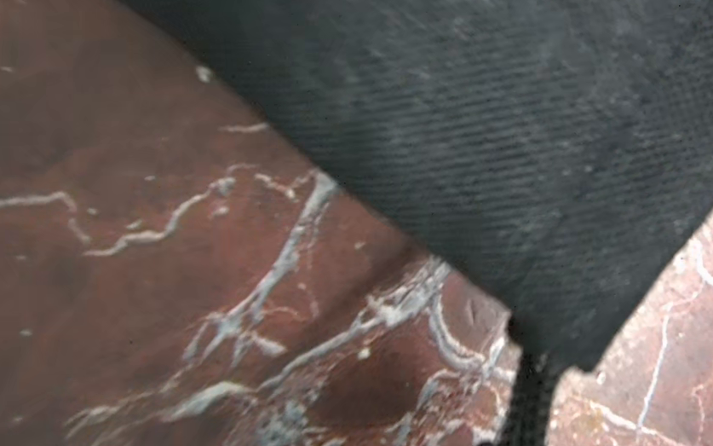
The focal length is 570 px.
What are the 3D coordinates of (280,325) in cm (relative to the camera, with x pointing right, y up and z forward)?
(-1.5, -2.0, 14.2)

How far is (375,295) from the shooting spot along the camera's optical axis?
0.460ft

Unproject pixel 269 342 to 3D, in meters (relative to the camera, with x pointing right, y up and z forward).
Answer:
(-0.017, -0.024, 0.143)

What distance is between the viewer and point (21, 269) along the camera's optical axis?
0.146 m

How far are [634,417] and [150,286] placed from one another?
11.6 centimetres

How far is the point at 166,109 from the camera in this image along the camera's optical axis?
14.2 cm

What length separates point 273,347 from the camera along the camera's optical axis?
0.468 ft

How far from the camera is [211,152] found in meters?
0.142

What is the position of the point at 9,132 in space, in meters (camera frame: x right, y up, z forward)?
(-0.071, 0.020, 0.145)

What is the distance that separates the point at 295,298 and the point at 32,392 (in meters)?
0.054

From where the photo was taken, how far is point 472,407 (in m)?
0.139

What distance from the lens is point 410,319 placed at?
0.140 meters

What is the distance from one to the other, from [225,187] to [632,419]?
0.110 meters

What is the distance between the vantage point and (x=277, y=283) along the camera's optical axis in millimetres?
142

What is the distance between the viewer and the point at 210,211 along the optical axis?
14.2cm
